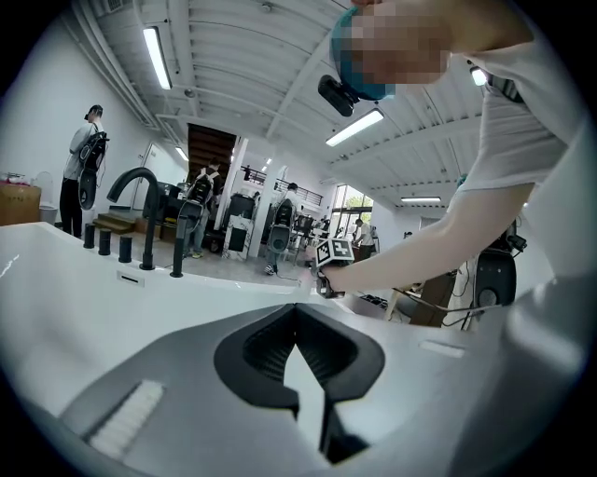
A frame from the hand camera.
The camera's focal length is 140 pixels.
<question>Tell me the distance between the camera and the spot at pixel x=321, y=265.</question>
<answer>roughly 0.39 m</answer>
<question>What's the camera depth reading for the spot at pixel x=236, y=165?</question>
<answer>roughly 3.09 m</answer>
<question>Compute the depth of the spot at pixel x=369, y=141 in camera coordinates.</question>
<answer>roughly 2.34 m</answer>
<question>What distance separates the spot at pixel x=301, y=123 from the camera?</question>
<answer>roughly 2.37 m</answer>
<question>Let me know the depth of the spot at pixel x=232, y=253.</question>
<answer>roughly 2.54 m</answer>
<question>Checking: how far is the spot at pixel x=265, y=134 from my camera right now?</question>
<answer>roughly 2.76 m</answer>
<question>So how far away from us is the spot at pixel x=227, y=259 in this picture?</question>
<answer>roughly 2.45 m</answer>
